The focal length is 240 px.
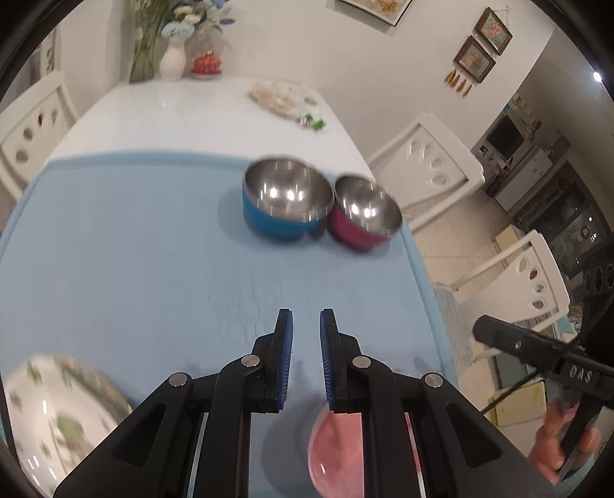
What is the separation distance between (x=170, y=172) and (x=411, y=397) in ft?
1.271

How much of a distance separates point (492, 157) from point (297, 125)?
4.396m

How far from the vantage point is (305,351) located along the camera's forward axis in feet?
0.796

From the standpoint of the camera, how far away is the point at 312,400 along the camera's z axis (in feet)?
0.703

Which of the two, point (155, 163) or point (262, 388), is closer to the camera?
point (262, 388)

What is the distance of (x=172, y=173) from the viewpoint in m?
0.307

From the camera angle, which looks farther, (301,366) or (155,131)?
(155,131)

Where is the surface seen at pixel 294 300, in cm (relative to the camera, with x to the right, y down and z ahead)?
(-1.2, 5.3, 27.2)

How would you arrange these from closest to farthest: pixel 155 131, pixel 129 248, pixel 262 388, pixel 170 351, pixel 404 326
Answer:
pixel 262 388 → pixel 170 351 → pixel 129 248 → pixel 404 326 → pixel 155 131

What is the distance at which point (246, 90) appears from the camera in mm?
598

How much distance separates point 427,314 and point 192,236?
1.174ft

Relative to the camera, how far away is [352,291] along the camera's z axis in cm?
30.6

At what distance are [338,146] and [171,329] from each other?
535 millimetres

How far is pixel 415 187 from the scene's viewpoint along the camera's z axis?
692 millimetres

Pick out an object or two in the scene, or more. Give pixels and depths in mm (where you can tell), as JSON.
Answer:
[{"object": "magenta steel-lined bowl", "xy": [363, 218]}, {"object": "stacked flowered white plates", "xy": [58, 414]}, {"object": "light blue textured mat", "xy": [127, 261], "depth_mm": 219}, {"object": "blue steel-lined bowl", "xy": [286, 207]}]

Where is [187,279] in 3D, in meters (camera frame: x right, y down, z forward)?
(-0.131, 0.027, 0.239)

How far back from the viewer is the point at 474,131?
1037 millimetres

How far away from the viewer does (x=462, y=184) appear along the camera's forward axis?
1.845ft
